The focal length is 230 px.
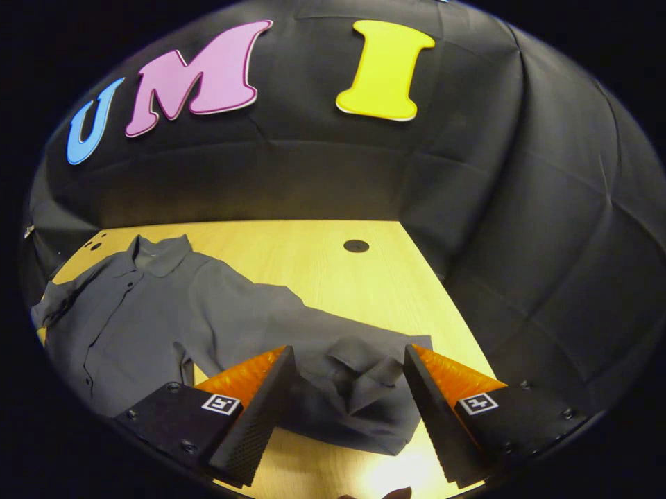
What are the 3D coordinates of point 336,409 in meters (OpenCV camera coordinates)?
(0.000, 0.160, 0.149)

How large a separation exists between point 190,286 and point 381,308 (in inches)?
11.39

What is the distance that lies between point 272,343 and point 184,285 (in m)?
0.195

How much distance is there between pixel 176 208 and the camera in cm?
50.0

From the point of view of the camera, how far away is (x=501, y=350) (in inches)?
16.87

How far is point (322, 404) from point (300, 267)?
0.254 meters

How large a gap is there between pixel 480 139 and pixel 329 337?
1.804ft

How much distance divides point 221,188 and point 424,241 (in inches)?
21.43

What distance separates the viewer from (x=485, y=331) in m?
0.469

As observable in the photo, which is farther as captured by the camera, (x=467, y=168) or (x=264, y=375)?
(x=467, y=168)

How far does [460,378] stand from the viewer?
0.080 metres

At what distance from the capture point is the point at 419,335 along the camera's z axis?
0.239m

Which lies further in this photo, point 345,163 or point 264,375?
point 345,163

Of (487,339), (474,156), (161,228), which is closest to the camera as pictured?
(474,156)

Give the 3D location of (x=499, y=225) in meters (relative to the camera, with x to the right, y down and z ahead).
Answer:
(0.401, -0.070, 0.431)

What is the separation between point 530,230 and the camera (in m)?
0.357

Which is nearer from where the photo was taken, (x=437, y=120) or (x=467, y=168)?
(x=437, y=120)

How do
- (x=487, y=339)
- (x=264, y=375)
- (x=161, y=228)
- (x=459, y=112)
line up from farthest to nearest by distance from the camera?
(x=161, y=228), (x=487, y=339), (x=459, y=112), (x=264, y=375)

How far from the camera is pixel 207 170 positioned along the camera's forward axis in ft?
1.411

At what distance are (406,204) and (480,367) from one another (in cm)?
44.9

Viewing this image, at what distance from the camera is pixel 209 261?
342 millimetres

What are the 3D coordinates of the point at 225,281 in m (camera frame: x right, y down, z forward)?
(-0.163, 0.053, 0.309)

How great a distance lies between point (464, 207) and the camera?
48.9cm
